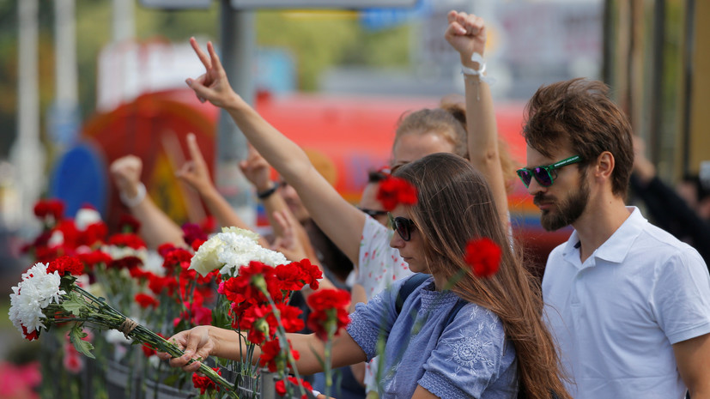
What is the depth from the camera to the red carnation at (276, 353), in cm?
732.7
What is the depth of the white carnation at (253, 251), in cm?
758.7
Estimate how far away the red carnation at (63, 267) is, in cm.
756.4
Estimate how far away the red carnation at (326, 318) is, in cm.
726.3
